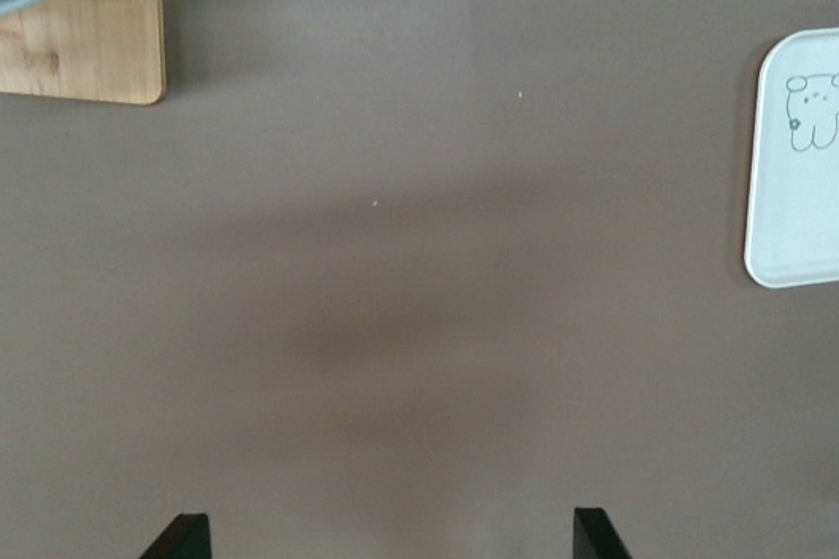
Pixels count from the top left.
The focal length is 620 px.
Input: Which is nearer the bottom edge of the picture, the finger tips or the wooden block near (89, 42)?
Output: the finger tips
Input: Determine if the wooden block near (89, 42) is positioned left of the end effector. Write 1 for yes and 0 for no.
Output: 1
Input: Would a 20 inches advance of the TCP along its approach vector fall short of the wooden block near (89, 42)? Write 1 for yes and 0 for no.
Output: 0
